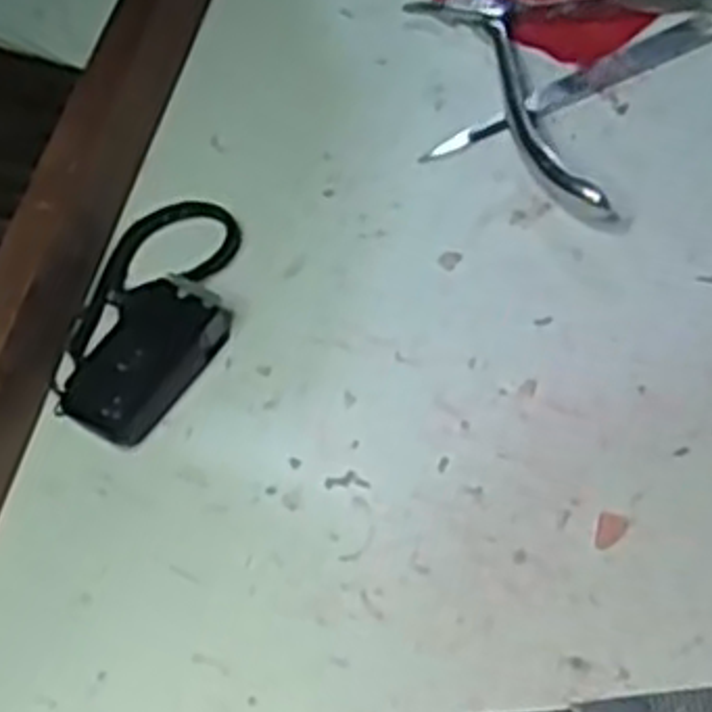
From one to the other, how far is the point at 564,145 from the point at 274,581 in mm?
157

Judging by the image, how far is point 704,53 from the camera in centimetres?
38.9

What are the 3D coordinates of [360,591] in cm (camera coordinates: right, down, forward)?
(0.1, 5.5, 29.6)

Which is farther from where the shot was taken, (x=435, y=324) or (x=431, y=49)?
(x=431, y=49)

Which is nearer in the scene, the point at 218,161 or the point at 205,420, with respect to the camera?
the point at 205,420

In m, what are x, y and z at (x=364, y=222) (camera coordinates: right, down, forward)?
(0.003, -0.038, 0.366)

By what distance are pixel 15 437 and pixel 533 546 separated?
0.424ft

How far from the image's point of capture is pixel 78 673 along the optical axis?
0.962 feet

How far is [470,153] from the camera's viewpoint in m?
0.375

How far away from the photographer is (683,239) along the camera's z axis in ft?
1.137

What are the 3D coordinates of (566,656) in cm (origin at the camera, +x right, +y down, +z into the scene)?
(4.7, 6.7, 28.0)

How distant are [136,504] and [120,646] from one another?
0.123ft

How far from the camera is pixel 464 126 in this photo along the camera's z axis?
0.385 metres

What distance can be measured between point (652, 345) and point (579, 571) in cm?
6.9

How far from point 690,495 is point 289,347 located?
0.368 feet

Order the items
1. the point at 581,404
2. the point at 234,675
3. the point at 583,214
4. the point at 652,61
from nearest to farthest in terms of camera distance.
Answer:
the point at 234,675, the point at 581,404, the point at 583,214, the point at 652,61

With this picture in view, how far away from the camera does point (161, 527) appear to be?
314 mm

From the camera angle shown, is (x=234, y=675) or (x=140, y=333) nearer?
(x=234, y=675)

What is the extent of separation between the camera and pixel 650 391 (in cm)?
31.8

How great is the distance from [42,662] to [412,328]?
0.125m

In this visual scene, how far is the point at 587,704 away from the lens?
27.2 cm

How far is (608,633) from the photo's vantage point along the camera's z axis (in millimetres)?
282

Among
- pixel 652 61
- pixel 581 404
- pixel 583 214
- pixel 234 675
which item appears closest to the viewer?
pixel 234 675
